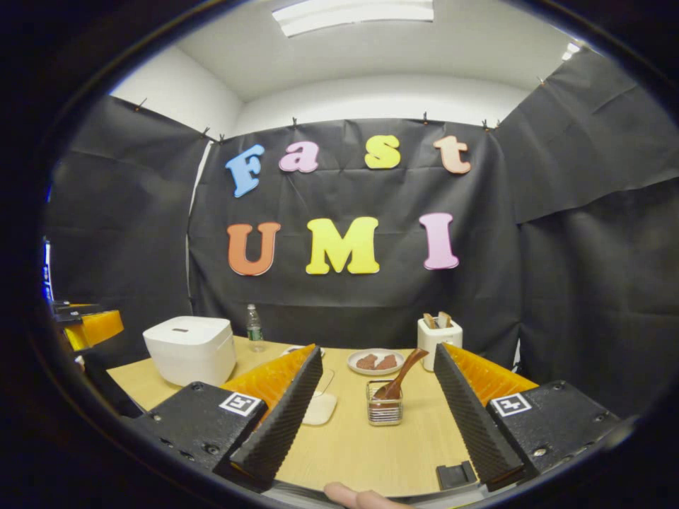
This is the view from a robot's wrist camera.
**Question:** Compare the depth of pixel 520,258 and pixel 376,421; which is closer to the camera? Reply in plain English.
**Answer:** When pixel 520,258 and pixel 376,421 are compared by distance to the camera, the closer is pixel 376,421.

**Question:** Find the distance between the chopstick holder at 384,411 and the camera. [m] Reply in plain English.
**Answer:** The camera sees the chopstick holder at 384,411 at a depth of 0.353 m.

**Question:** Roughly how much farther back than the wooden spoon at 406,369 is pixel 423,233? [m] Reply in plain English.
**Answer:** The range offset of pixel 423,233 beyond the wooden spoon at 406,369 is 0.623 m.

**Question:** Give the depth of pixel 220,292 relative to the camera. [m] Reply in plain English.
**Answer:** Pixel 220,292 is at a depth of 1.144 m.

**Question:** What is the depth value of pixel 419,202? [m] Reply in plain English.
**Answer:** From the viewpoint of this photo, pixel 419,202 is 1.063 m away.

